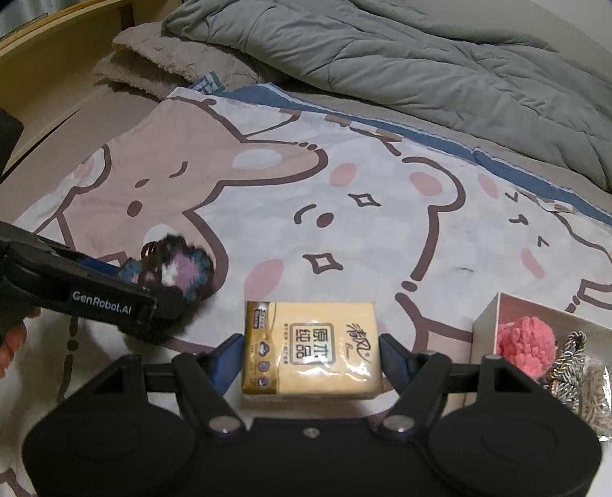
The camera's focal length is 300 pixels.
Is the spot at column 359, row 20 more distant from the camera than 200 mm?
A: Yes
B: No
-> A
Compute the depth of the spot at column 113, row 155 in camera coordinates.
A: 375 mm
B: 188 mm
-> A
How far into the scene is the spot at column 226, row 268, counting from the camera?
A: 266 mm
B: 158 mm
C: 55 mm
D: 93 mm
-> A
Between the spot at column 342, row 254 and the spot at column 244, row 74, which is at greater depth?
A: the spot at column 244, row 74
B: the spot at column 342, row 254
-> A
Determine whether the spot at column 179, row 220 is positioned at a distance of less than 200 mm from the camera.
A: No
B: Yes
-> A
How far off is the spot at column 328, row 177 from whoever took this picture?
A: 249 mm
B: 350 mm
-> B
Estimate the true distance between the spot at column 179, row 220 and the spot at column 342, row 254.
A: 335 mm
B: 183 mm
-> B
